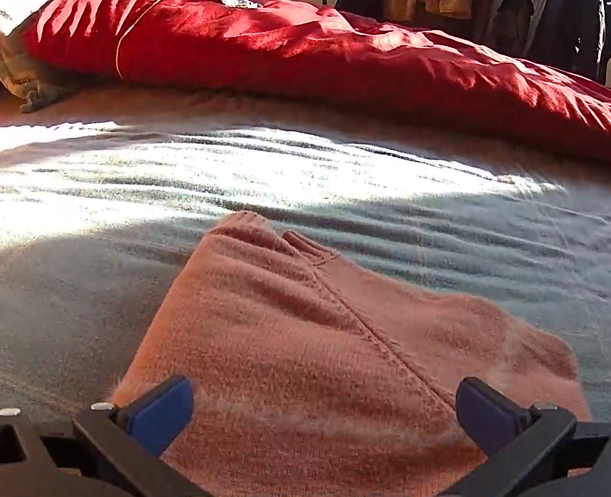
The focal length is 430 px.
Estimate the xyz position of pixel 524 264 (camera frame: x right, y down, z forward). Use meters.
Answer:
(0.203, 0.013, 0.370)

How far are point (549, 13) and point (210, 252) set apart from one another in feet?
5.878

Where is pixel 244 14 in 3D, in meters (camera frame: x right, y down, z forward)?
(-0.109, -0.410, 0.679)

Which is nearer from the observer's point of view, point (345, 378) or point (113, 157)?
point (345, 378)

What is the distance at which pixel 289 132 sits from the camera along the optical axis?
54.8 centimetres

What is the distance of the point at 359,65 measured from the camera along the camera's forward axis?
616mm

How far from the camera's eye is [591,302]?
0.333 metres

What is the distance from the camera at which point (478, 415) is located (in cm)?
11.2

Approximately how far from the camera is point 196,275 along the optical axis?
0.236m

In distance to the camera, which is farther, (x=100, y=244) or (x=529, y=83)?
(x=529, y=83)

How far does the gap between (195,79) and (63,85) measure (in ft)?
0.852

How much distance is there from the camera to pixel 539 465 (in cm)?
6.6

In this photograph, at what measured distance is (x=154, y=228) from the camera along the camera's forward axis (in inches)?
13.55

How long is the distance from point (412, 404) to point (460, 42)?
0.901 metres

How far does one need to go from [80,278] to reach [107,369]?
0.091 metres

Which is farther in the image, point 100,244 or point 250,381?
point 100,244

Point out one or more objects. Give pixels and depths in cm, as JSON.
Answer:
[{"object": "pillow", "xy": [5, 15], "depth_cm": 57.9}, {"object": "salmon-pink knit garment", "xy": [330, 352], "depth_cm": 19.7}, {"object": "grey-blue bed cover", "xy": [40, 294], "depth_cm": 26.4}, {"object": "red duvet", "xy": [388, 61], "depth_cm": 62.3}]

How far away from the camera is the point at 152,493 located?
0.203 feet
